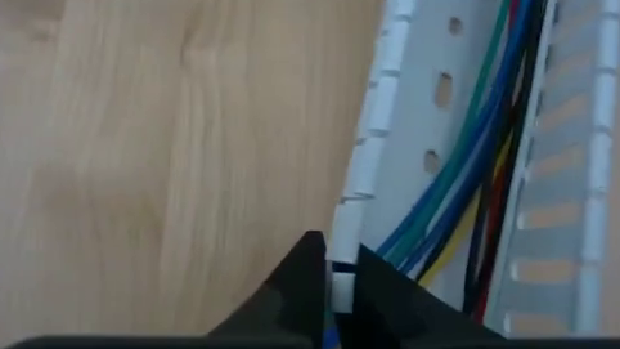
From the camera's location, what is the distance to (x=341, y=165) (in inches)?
5.40

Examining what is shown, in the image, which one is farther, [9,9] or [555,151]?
[9,9]

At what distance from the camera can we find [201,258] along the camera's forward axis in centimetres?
12.8

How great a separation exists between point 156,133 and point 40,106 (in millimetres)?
41

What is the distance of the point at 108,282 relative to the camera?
0.125m

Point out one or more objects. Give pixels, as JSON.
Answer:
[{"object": "cables", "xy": [484, 134]}]

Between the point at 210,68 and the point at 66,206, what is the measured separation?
0.214ft

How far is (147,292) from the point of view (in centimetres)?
12.5

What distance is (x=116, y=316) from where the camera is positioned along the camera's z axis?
123 mm

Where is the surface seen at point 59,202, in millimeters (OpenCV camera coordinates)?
(-80, 9, 129)

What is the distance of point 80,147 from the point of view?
0.134 m

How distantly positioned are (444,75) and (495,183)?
0.039m

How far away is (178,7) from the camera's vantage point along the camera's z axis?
0.148m

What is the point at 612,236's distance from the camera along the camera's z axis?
0.136 metres

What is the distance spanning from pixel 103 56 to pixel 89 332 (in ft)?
0.299

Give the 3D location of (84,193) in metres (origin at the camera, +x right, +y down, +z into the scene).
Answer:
(-0.073, 0.006, 0.130)
